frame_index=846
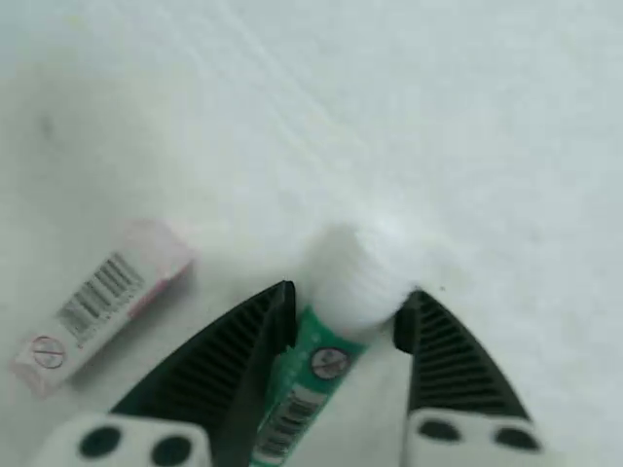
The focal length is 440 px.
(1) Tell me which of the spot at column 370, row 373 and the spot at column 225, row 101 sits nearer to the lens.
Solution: spot at column 225, row 101
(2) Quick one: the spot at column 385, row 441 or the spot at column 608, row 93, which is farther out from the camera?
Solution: spot at column 385, row 441
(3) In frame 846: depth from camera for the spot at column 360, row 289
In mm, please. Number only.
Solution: 120
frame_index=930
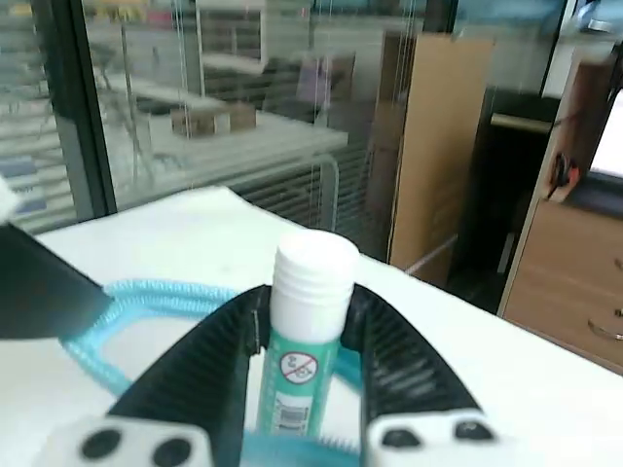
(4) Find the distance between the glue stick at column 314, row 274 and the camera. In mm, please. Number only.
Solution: 116
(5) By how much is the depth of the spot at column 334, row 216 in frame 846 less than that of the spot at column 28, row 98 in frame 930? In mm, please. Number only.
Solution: 449
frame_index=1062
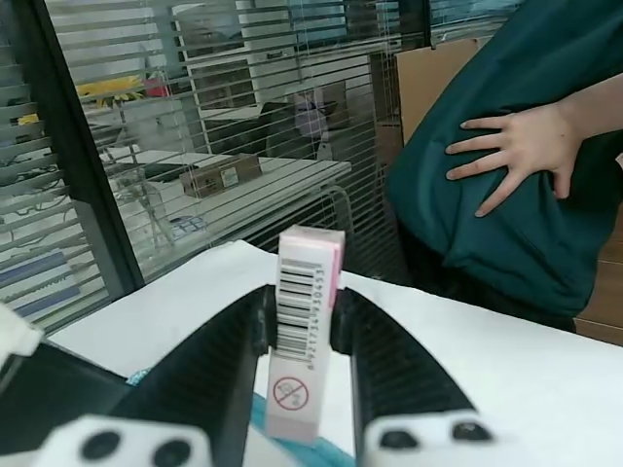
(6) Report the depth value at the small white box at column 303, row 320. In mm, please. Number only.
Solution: 130
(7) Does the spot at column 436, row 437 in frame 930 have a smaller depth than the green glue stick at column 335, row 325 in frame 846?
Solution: Yes.
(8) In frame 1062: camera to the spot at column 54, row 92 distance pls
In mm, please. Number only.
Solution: 603
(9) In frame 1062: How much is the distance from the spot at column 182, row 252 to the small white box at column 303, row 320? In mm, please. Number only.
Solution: 701
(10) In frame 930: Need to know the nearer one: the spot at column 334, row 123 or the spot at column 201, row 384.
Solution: spot at column 201, row 384
